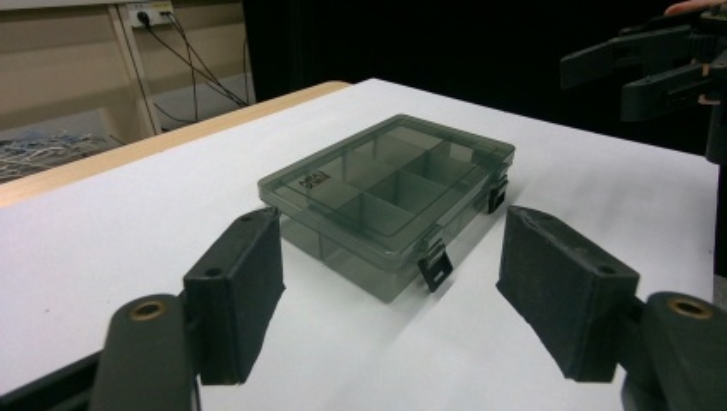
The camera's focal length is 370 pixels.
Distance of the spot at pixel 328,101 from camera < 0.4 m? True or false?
False.
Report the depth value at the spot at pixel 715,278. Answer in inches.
Maybe 12.2 in.
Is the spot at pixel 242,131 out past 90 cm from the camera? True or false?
False.
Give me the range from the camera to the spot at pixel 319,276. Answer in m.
Its depth is about 0.271 m.
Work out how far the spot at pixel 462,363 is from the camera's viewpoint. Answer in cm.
Its depth is about 21.6 cm.
